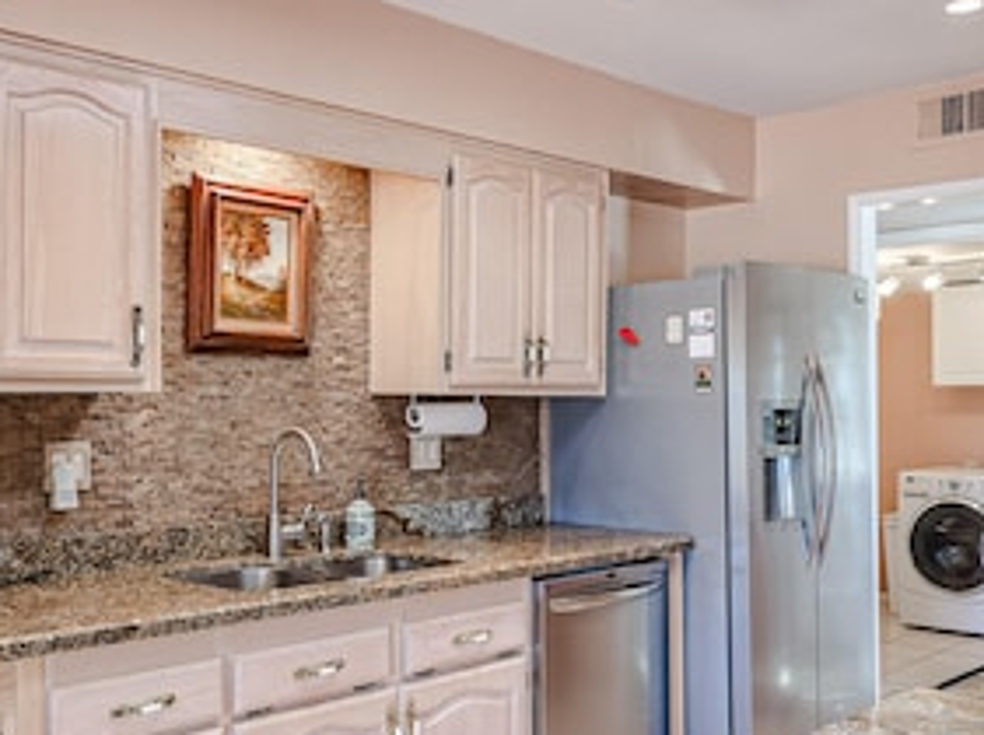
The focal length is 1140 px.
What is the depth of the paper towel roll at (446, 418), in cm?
366.3
